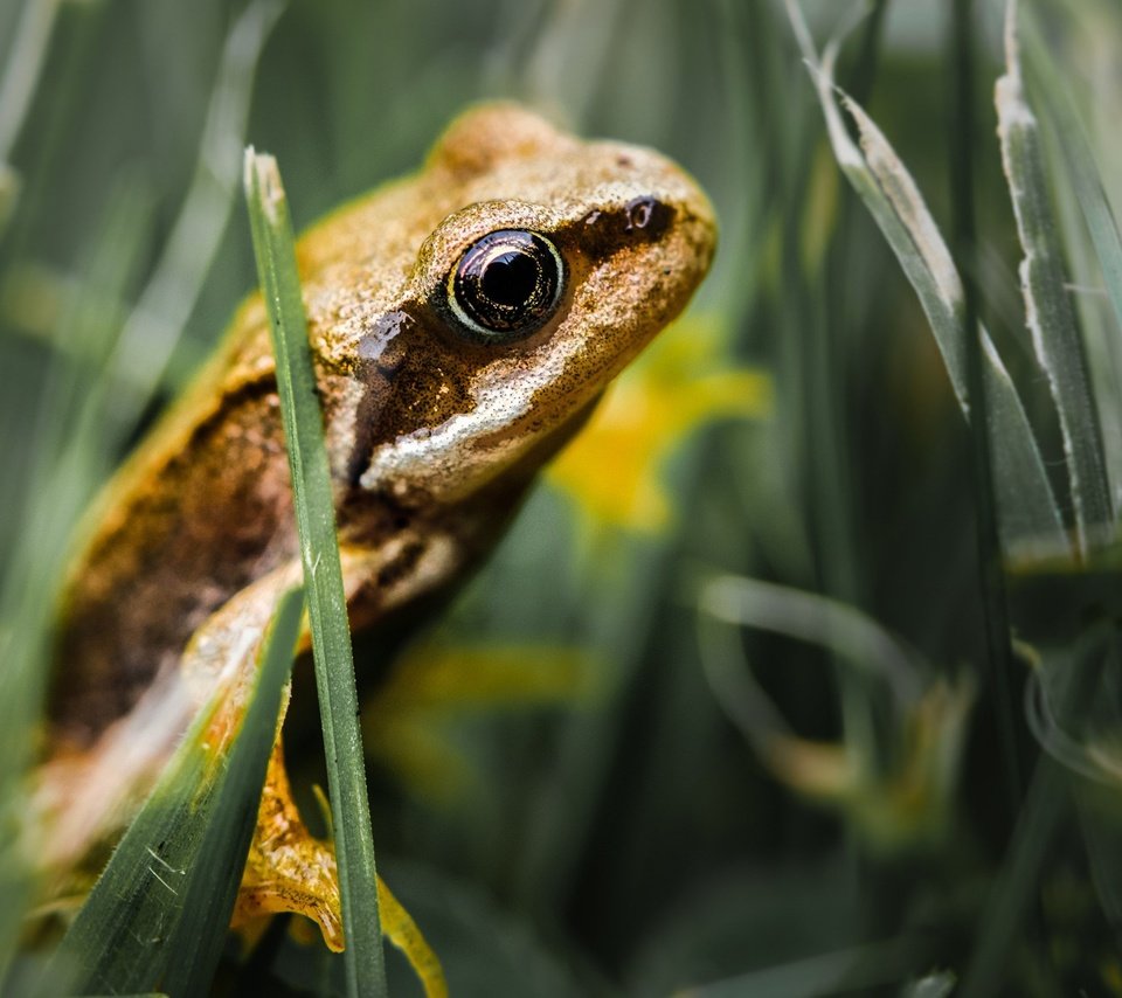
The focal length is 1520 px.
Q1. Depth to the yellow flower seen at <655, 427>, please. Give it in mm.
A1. 82

